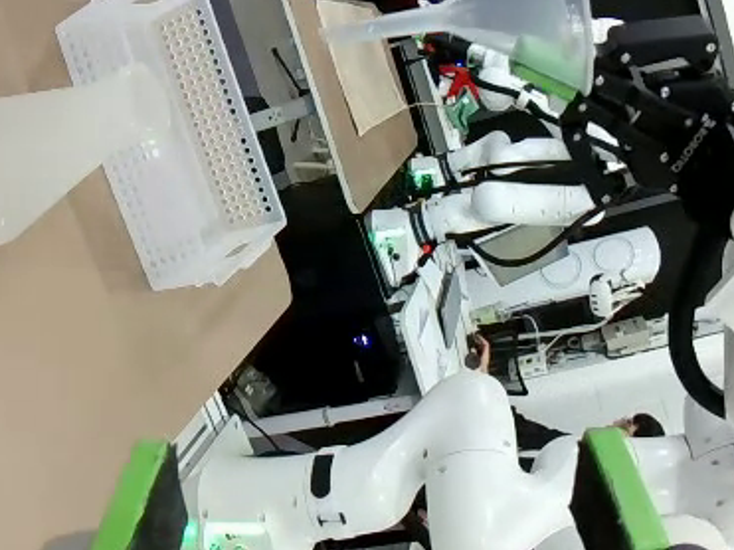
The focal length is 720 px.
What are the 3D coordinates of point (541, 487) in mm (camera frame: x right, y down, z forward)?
(192, 237, 754)

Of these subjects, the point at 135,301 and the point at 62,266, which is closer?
the point at 62,266

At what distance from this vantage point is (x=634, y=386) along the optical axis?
441.6 centimetres

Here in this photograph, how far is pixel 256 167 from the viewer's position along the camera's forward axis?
2.627ft

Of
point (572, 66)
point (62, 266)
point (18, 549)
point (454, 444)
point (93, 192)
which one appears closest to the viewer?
point (572, 66)

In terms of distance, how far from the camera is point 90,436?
52.5 centimetres

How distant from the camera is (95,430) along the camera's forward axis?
532 mm

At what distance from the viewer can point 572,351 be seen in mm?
5061

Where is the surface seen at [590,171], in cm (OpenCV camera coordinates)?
(13.0, -6.0, 39.8)

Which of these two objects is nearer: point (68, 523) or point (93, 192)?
point (68, 523)

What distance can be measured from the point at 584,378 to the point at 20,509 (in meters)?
4.708

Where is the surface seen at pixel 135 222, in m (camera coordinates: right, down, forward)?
(-0.214, -0.048, 0.637)

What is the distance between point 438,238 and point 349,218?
0.250 metres

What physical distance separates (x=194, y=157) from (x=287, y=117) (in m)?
1.062

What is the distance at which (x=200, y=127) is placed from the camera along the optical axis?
0.797 m

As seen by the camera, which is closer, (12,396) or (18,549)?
(18,549)

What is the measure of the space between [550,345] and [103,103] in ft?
15.847

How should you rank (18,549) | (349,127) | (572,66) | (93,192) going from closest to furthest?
1. (572,66)
2. (18,549)
3. (93,192)
4. (349,127)

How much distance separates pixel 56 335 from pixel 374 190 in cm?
157.2

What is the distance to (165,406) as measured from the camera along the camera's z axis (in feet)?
2.078

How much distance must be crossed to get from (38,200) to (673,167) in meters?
0.444

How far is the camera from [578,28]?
325 mm

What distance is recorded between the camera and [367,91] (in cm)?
223.5
